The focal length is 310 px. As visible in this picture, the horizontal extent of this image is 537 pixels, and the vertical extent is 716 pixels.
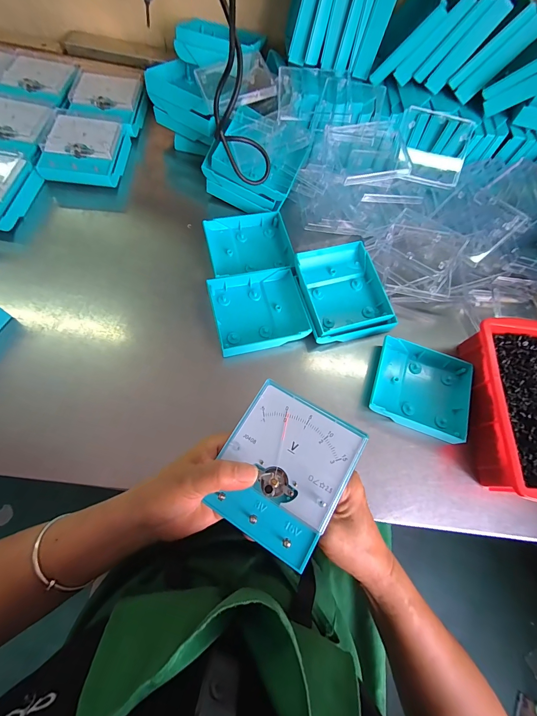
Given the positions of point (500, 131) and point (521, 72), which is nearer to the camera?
point (521, 72)

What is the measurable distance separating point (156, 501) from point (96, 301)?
0.913 feet

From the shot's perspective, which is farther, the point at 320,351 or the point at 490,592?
the point at 490,592

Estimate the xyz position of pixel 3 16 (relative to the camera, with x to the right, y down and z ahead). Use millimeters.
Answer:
(-439, -566, 506)

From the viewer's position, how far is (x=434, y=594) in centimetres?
100.2

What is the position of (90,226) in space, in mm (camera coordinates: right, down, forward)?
(-254, -188, 436)

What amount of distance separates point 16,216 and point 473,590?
150.8cm

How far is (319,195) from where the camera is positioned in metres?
0.45

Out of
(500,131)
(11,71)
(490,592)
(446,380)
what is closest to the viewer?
(446,380)

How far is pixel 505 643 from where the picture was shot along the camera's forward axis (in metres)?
0.95

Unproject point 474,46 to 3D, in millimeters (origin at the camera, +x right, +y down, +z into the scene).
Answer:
(266, -401, 394)

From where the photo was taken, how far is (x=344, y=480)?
23.8 centimetres

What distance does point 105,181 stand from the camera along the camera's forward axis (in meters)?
0.44

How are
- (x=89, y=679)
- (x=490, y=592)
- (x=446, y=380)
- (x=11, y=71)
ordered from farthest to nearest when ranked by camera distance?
(x=490, y=592)
(x=11, y=71)
(x=446, y=380)
(x=89, y=679)

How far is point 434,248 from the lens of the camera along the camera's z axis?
17.40 inches

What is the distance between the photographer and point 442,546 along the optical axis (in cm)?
104.7

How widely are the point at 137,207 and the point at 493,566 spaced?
1445 millimetres

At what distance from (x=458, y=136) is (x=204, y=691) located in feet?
2.18

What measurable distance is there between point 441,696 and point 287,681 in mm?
169

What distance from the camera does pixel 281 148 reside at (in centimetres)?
44.4

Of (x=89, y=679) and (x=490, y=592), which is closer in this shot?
(x=89, y=679)

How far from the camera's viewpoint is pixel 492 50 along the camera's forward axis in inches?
15.45

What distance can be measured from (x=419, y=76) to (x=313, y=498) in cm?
56.4
